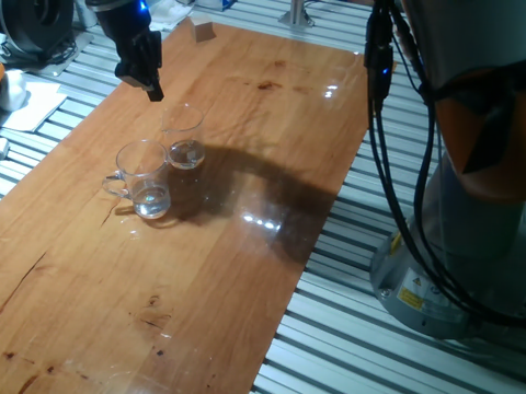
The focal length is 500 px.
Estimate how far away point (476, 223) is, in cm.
64.8
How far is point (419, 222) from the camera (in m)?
0.693
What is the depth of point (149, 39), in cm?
77.7
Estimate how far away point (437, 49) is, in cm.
49.1
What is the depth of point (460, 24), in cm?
46.4
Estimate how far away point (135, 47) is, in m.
0.758
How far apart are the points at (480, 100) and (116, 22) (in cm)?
48.6
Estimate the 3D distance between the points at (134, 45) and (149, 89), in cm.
7.9
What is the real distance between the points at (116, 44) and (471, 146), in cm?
50.1
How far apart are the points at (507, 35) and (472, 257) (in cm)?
30.5
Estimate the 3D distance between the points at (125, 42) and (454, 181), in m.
0.485
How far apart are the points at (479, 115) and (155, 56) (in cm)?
49.5
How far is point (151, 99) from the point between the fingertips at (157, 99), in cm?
2.0
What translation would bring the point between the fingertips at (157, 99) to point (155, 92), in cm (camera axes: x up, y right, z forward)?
0.7, -0.1, -2.2
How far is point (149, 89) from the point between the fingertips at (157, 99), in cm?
3.5
